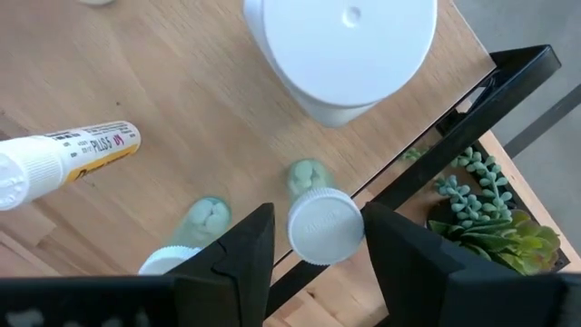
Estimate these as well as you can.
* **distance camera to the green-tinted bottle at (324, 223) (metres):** 0.099
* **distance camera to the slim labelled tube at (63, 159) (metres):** 0.091
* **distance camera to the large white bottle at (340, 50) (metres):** 0.063
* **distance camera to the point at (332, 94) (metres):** 0.066
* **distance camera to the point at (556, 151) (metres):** 1.239
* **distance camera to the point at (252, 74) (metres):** 0.144
